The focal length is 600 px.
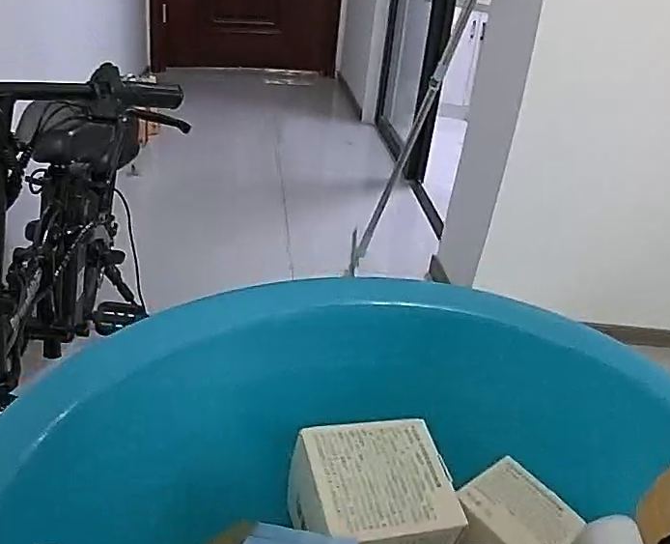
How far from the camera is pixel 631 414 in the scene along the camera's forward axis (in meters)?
0.25

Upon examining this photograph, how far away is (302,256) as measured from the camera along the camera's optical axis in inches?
76.33

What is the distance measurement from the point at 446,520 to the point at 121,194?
7.222 feet

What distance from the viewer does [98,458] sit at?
19.5cm

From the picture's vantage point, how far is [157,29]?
360.2 cm

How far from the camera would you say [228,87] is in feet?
11.52

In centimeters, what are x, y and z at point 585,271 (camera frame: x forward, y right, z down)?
(161.2, 72.3, -2.9)

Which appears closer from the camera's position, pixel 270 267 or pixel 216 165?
pixel 270 267

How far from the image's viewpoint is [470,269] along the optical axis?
1609 mm

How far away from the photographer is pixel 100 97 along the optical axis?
0.65 metres

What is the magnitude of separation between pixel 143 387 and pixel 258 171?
2330mm

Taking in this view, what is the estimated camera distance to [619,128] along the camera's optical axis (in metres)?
1.37

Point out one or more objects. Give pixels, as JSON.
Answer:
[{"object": "folding e-bike", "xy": [32, 208]}]

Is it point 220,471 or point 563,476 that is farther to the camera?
point 563,476

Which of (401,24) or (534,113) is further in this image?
(401,24)

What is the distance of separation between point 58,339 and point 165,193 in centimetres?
120.2

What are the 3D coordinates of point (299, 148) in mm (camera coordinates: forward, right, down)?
(2761, -155, -586)

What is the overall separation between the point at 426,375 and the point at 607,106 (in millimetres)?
1323
